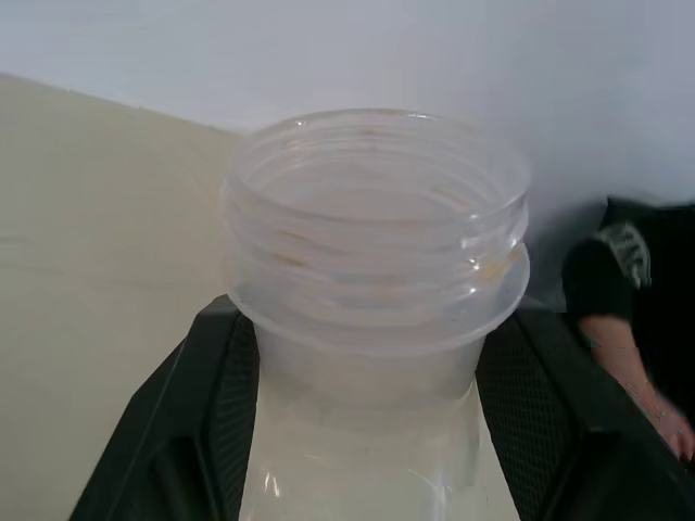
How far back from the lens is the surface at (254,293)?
around 7.5 cm
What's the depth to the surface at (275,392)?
around 8.6 cm
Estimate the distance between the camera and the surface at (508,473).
around 7.4 cm
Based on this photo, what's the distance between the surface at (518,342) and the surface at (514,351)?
around 0.2 cm
